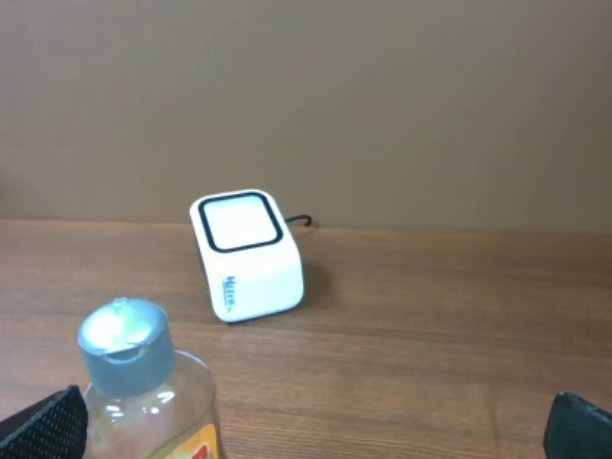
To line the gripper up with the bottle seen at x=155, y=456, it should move 6.1 centimetres to the left and 7.8 centimetres down.
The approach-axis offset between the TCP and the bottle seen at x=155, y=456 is 5.8 centimetres.
